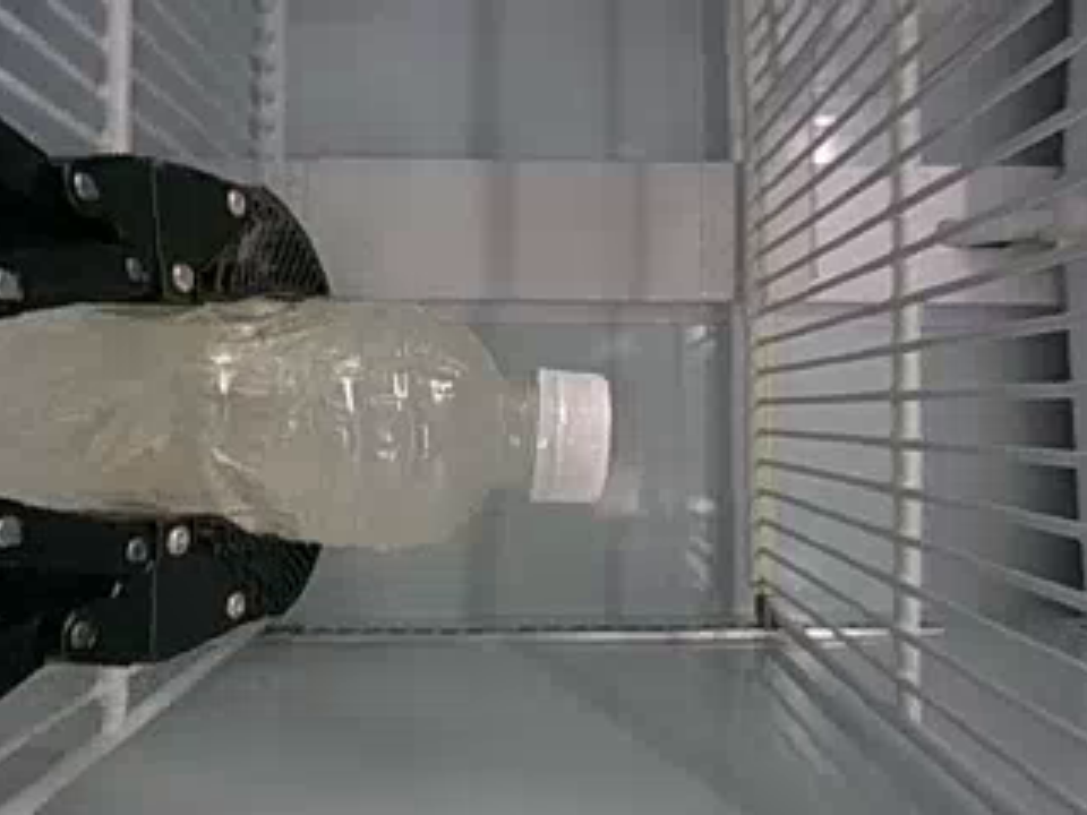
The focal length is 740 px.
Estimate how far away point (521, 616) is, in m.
0.444
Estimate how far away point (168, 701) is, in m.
0.287
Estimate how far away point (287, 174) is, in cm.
42.7
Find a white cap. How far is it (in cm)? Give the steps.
Position in the image: (572, 429)
Endpoints: (569, 499), (576, 374)
Apparent size = sqrt((576 - 569)**2 + (499 - 374)**2) = 125 px
Actual size ~ 2.9 cm
Depth = focal length * actual size / apparent size = 740 * 2.9 / 125 = 17.2 cm
